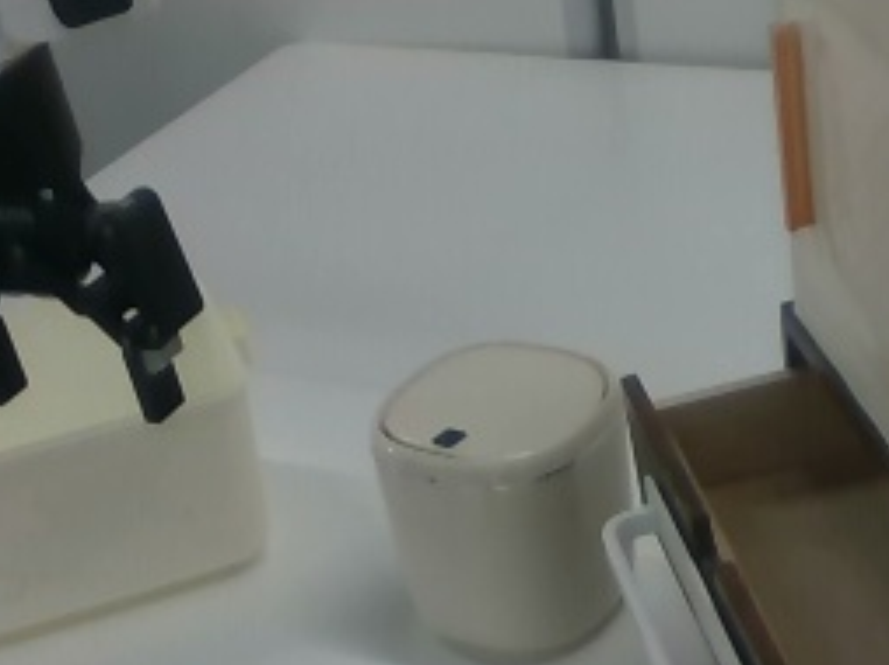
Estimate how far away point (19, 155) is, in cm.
85.6
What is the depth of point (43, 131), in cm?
86.2
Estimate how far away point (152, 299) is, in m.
0.877
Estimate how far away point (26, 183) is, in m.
0.862
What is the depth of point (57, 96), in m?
0.869
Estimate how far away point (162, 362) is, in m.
0.911
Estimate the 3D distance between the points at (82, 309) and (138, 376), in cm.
3.8
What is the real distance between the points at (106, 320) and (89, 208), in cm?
4.8
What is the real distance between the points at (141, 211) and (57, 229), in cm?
3.7
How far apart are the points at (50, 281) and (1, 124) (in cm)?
7.3
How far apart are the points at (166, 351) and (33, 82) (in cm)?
12.7
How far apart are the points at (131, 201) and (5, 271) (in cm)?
7.7
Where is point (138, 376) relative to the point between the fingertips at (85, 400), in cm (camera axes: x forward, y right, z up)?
-4.4, 3.2, 0.8
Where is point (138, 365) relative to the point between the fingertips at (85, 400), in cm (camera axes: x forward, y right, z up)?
-4.6, 3.2, 1.2
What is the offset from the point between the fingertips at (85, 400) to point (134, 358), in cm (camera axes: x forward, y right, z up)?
-4.9, 3.1, 1.5
